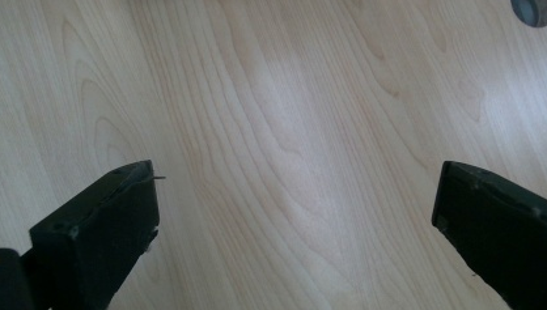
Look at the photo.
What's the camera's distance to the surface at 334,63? About 9.1 inches.
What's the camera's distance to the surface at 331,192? About 8.8 inches.
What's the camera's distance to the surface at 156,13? About 8.4 inches.
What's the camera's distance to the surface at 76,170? About 7.8 inches.
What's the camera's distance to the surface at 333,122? About 8.9 inches.
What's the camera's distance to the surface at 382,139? About 9.1 inches.
